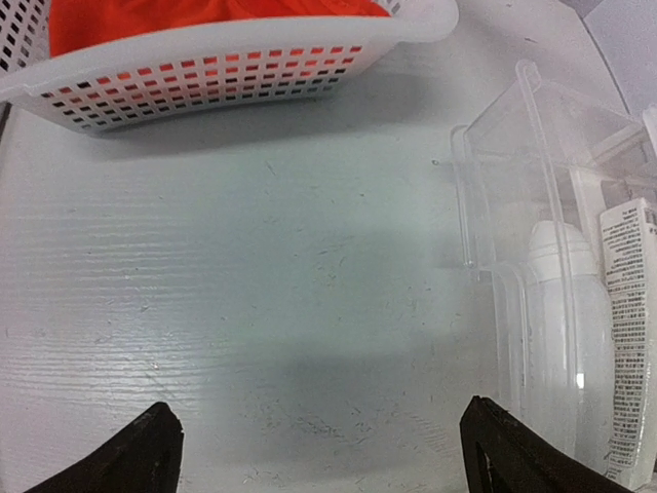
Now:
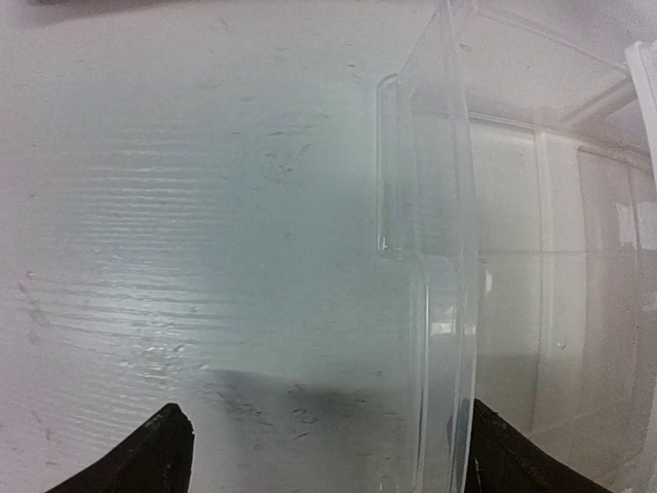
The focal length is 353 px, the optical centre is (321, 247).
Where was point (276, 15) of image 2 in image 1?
[304, 158]
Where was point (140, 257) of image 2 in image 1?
[244, 345]
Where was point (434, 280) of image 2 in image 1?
[429, 331]
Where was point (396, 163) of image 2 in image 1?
[397, 261]
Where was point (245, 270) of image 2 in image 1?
[316, 344]
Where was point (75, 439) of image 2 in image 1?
[203, 476]
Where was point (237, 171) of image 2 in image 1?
[301, 281]
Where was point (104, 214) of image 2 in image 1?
[211, 318]
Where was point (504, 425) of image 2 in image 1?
on the gripper
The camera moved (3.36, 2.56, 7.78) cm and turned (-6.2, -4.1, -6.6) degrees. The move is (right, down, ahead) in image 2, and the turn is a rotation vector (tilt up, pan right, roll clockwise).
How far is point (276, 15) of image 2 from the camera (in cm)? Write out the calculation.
Same point in image 1: (304, 158)
Lens distortion: too large to triangulate
Estimated depth ≈ 13.8 cm
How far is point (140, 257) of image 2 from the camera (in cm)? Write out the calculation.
Same point in image 1: (244, 345)
Lens distortion: too large to triangulate
Estimated depth ≈ 12.0 cm
